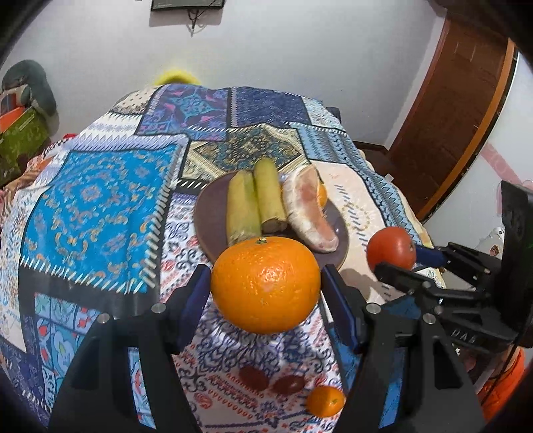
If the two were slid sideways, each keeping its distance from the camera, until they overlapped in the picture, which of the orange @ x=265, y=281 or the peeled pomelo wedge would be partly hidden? The peeled pomelo wedge
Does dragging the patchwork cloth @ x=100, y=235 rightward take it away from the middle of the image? No
